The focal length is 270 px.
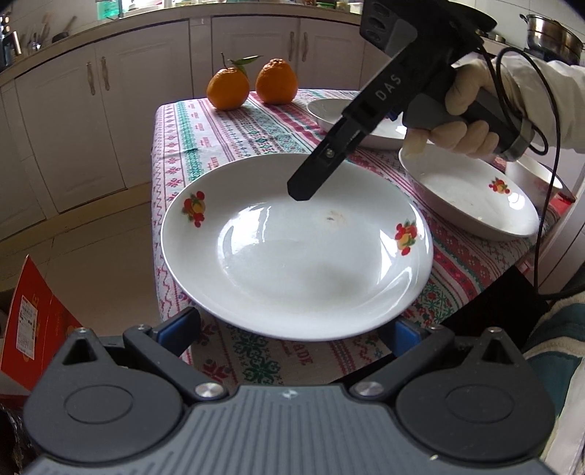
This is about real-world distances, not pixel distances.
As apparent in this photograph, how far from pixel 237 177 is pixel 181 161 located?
112 mm

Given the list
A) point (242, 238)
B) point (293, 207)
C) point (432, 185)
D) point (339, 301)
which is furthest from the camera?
point (432, 185)

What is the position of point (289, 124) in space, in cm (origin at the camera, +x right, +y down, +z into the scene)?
(-0.2, -18.7, 39.3)

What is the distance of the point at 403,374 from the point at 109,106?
1.171 m

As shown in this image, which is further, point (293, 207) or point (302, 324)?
point (293, 207)

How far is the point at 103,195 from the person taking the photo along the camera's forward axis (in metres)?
1.002

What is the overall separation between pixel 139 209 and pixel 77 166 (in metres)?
0.371

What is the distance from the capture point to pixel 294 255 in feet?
0.632

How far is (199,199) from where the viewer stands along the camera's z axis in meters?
0.202

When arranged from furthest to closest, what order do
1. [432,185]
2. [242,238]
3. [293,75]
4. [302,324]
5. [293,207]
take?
[293,75] → [432,185] → [293,207] → [242,238] → [302,324]

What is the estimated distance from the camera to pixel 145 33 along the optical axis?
25.91 inches

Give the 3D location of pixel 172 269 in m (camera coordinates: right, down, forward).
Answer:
(-0.062, 0.013, 0.134)

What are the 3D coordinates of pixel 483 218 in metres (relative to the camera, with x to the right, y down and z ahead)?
(0.207, -0.029, 0.238)

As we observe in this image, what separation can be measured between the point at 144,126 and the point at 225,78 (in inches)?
28.66

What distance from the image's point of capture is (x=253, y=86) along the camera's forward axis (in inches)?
40.03

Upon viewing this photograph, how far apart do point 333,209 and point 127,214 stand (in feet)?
3.842

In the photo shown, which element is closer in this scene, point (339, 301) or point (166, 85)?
point (339, 301)

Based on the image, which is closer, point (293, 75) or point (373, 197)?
point (373, 197)

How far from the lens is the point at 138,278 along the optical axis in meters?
0.871

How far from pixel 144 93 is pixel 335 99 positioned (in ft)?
2.723

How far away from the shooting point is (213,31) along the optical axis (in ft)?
2.548

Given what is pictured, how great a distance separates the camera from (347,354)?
14.0 cm

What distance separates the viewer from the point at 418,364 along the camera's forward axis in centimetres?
6.8
